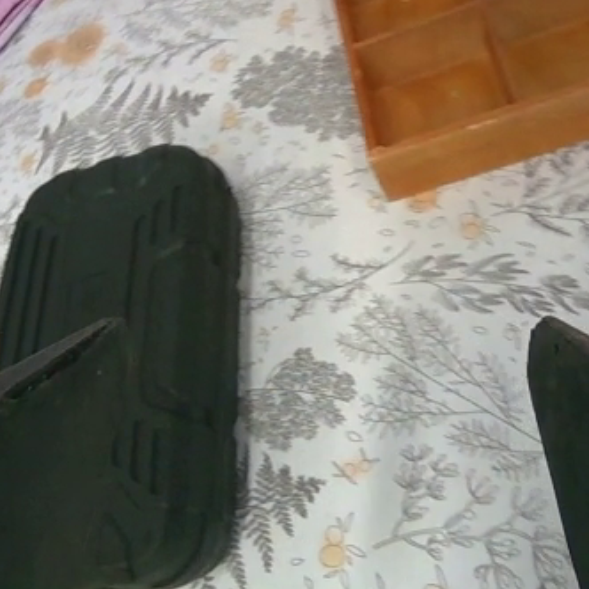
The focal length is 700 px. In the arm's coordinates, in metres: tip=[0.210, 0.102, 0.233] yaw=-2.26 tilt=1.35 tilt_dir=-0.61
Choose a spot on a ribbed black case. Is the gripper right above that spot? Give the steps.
Ribbed black case: pixel (132, 240)
Going straight down, the gripper lands at: (483, 485)
Gap right in the picture ≈ -0.177 m
Gap up in the picture ≈ 0.134 m
Picture right, in the arm's axes = (cos(yaw), sin(yaw)) = (cos(-2.26), sin(-2.26)) = (-0.636, -0.772)
Picture up, in the arm's axes = (-sin(yaw), cos(yaw)) = (0.772, -0.636)
Move = gap right × picture right + gap up × picture up = -0.177 × (-0.636, -0.772) + 0.134 × (0.772, -0.636) = (0.216, 0.051) m
Goal = tip + move = (0.210, 0.102) + (0.216, 0.051) = (0.426, 0.153) m
Length of the move = √(0.216² + 0.051²) = 0.222 m
Lined up (within 0.02 m)? 0.222 ≥ 0.02, so no
